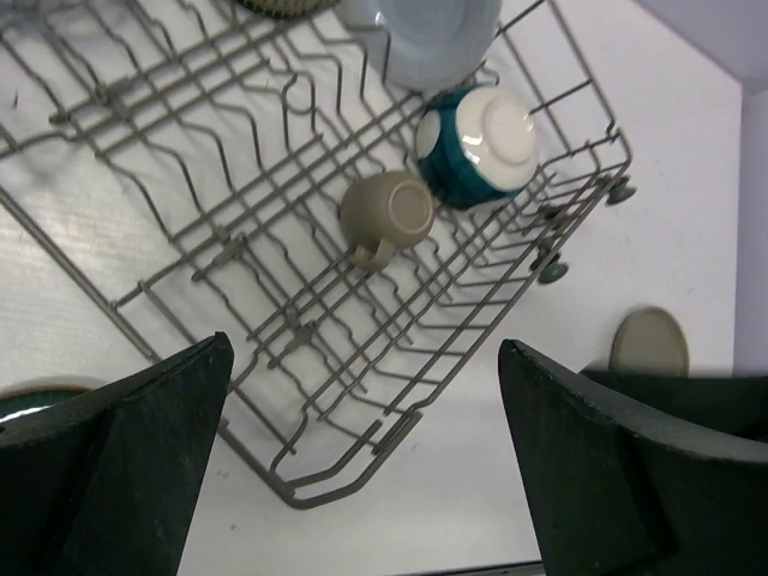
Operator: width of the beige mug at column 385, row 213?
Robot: 7.4 centimeters
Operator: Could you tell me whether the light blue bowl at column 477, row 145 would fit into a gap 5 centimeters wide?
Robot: no
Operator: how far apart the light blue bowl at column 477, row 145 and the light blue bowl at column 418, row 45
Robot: 9.7 centimeters
